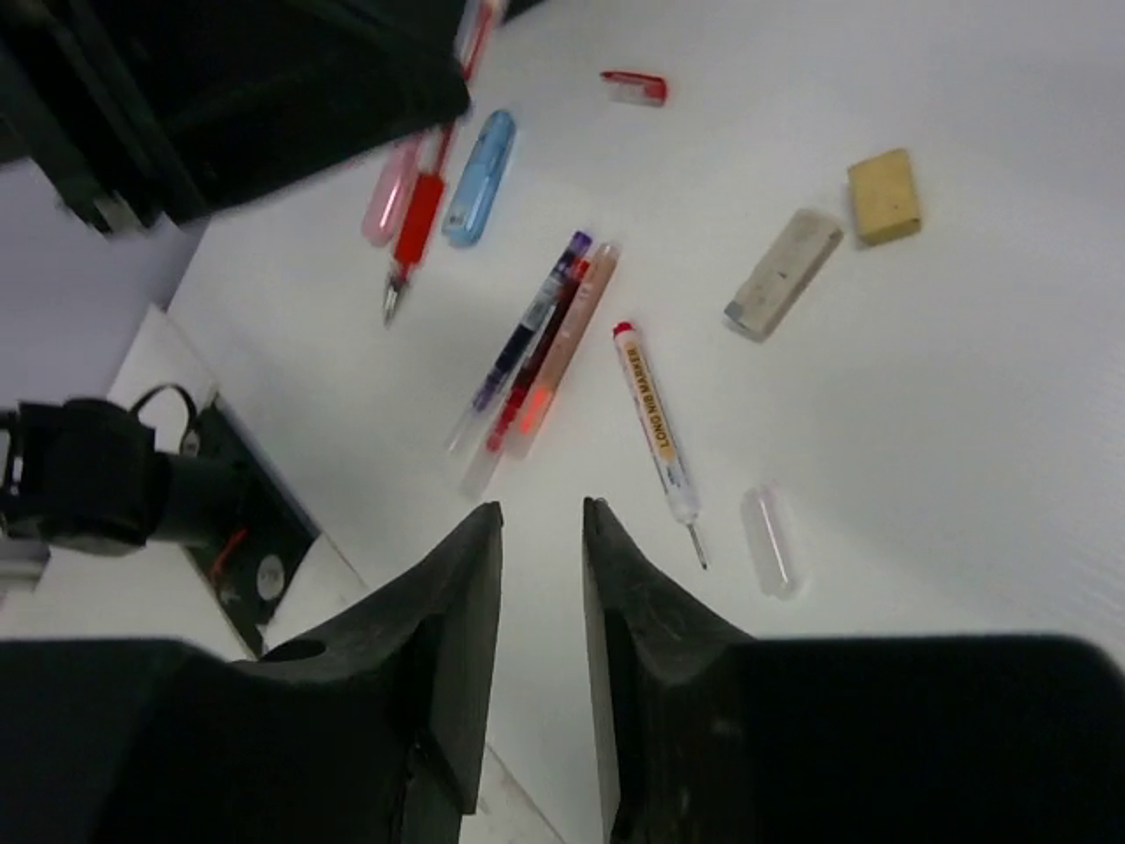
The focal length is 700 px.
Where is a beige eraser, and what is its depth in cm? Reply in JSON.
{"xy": [888, 211], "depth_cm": 26.9}
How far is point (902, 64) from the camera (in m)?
0.29
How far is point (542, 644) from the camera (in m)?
0.33
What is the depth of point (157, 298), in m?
0.68
